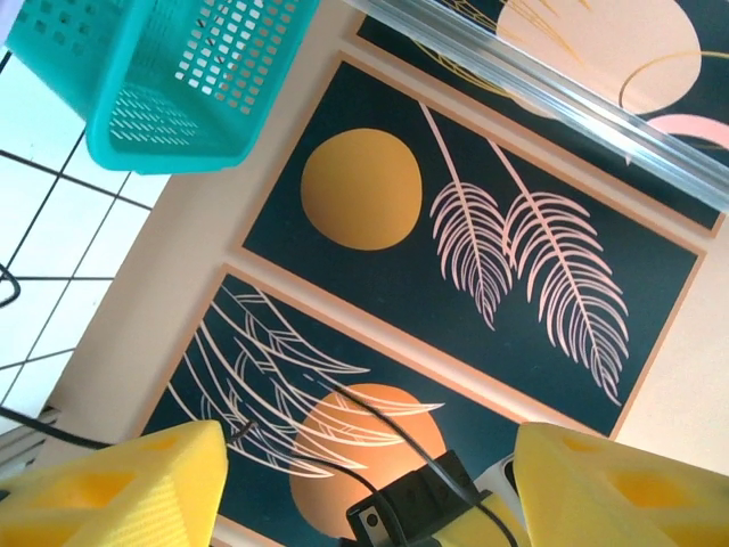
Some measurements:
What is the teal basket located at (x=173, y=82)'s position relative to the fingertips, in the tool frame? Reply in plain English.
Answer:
18.8 cm left, 4.7 cm up and 40.5 cm forward to get there.
